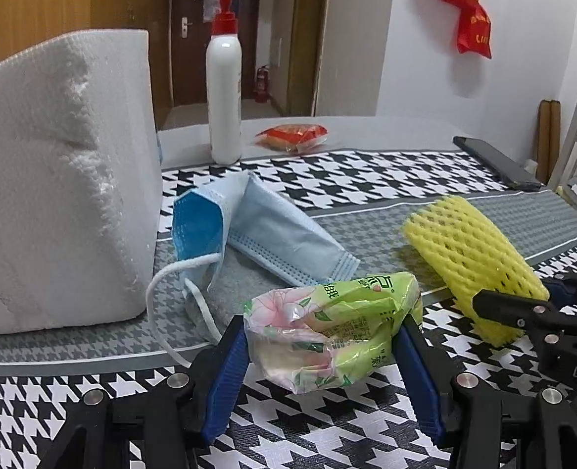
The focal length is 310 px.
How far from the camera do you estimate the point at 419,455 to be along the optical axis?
4.25 inches

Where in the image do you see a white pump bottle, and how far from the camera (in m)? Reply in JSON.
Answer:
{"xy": [224, 95], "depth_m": 0.290}

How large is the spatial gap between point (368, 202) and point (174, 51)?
3719 millimetres

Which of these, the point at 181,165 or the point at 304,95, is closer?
the point at 181,165

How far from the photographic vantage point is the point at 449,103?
132.6 cm

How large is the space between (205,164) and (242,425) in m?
0.287

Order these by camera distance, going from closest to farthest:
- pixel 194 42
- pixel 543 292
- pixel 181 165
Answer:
1. pixel 543 292
2. pixel 181 165
3. pixel 194 42

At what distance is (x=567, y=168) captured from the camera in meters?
0.976

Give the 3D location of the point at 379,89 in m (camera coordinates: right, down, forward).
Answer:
(0.399, -0.667, 1.234)

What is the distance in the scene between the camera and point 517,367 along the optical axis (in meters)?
0.138

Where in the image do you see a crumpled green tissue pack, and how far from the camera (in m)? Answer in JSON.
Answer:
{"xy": [334, 333], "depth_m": 0.107}

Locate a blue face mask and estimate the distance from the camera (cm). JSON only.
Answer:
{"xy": [265, 234], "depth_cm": 19.0}

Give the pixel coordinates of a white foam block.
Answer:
(37, 204)

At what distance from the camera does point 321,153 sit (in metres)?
0.368

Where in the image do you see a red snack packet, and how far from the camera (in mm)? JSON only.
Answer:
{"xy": [292, 136], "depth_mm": 361}

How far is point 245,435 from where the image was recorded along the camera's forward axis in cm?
12.1

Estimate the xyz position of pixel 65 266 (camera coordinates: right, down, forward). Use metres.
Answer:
(-0.122, 0.016, 0.131)

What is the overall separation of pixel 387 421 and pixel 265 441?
61 millimetres

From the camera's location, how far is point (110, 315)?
160 mm

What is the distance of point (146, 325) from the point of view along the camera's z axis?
17.0 cm

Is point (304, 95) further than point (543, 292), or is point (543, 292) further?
point (304, 95)

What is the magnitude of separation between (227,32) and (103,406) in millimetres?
327
